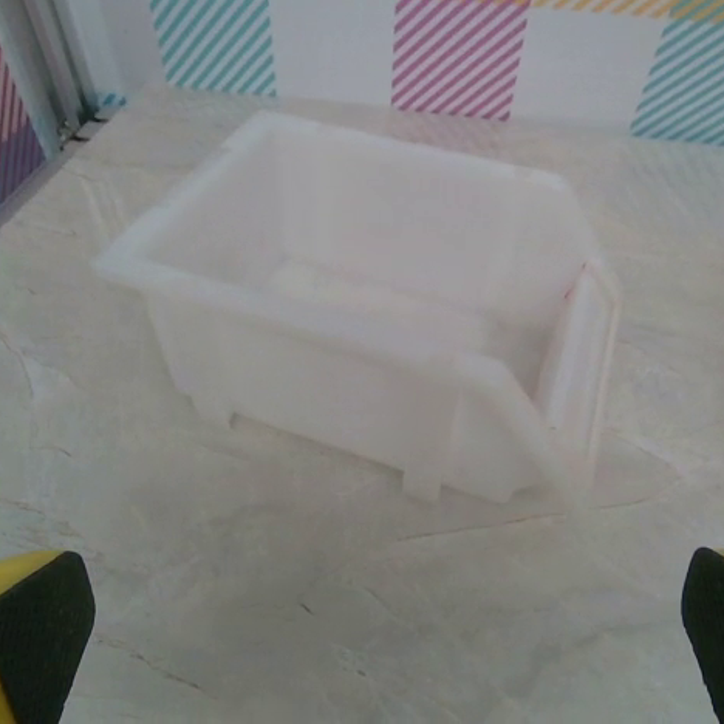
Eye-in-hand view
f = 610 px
how long is the white bin
Report lengths in cm. No need to be exact. Format: JSON
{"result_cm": 19}
how wide would u say the white bin is
Report lengths in cm. No need to be exact. Format: JSON
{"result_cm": 13}
Please report the distance between the lens and the white bin. Report lengths in cm. No need to be exact. Format: JSON
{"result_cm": 31}
